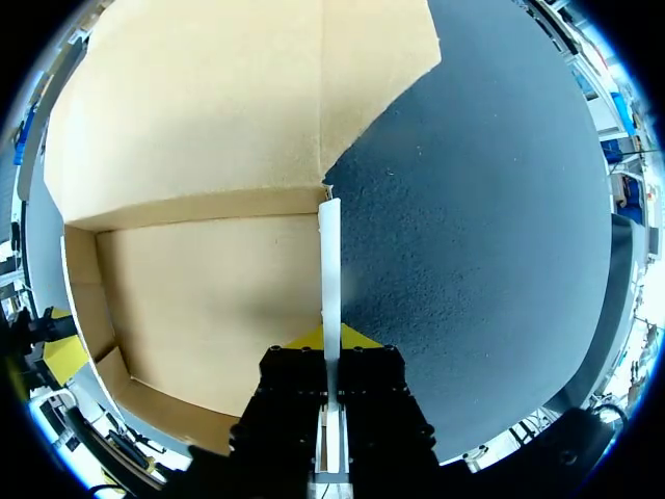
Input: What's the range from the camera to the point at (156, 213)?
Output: 9.4cm, roughly.
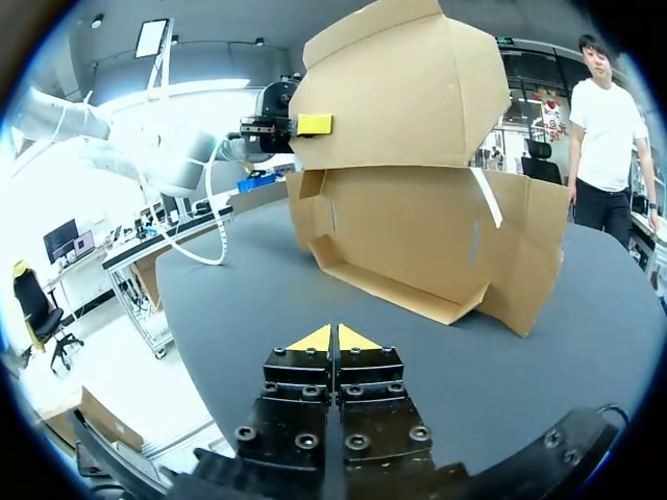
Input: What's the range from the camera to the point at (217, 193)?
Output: 262.0cm, roughly.
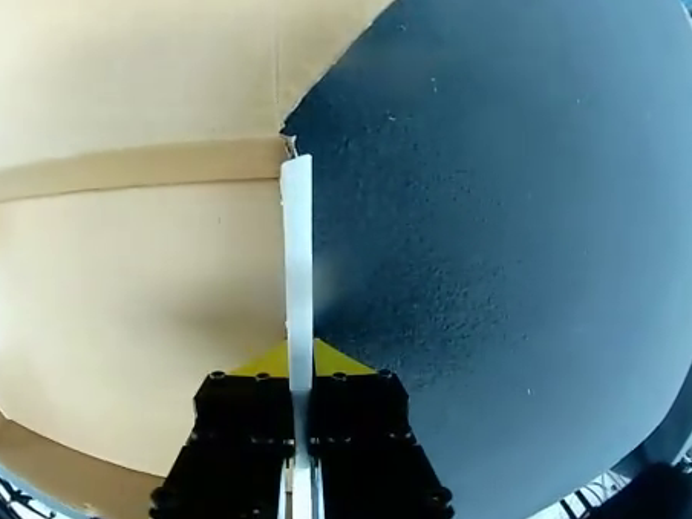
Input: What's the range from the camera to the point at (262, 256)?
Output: 10.2cm, roughly.
